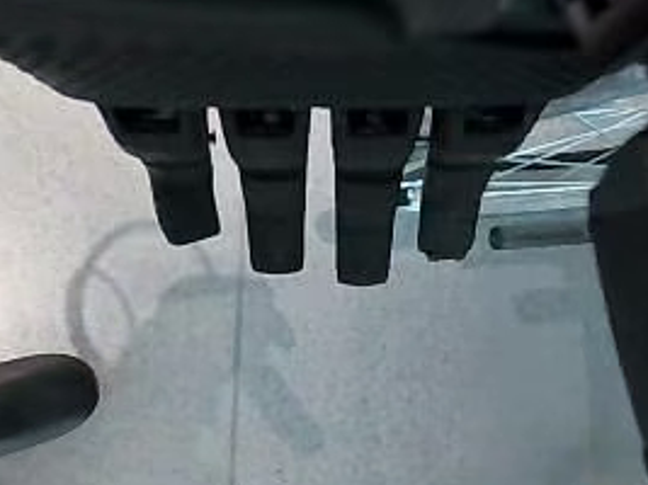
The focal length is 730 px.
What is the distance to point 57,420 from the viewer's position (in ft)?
1.700

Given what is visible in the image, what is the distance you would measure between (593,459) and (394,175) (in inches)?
24.65

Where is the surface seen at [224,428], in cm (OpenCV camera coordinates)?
(-8.2, 15.4, 59.9)

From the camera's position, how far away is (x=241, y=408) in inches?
23.80

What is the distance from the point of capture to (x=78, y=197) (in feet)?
1.944

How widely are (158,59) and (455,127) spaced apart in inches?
3.06

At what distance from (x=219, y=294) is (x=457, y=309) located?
0.700 ft

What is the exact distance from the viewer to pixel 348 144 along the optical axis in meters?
0.142

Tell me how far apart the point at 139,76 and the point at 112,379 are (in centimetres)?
54.5

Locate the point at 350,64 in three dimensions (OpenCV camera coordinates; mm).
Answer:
(2, -15, 67)

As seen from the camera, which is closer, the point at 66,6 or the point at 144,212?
the point at 66,6

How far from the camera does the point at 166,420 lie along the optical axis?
0.587 m

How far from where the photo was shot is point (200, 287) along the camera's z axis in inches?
23.71

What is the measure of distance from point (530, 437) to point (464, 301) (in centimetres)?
14.6

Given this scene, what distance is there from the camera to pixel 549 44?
6.4 cm

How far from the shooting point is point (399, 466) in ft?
2.094

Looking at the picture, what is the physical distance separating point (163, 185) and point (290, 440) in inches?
19.73

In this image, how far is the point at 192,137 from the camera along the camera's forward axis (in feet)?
0.412

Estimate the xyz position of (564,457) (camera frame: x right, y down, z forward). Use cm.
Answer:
(23.1, 20.4, 67.8)
